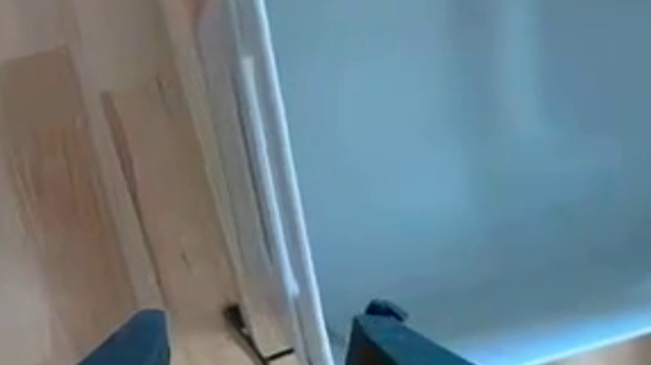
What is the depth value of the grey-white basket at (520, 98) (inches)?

about 11.8 in

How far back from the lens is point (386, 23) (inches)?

about 10.9 in

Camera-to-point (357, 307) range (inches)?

about 11.0 in

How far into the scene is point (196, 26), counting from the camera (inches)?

about 11.7 in

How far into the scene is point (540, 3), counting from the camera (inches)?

about 11.8 in

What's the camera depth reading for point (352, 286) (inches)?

about 11.0 in

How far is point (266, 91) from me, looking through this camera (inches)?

about 6.5 in

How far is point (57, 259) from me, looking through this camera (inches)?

about 11.2 in

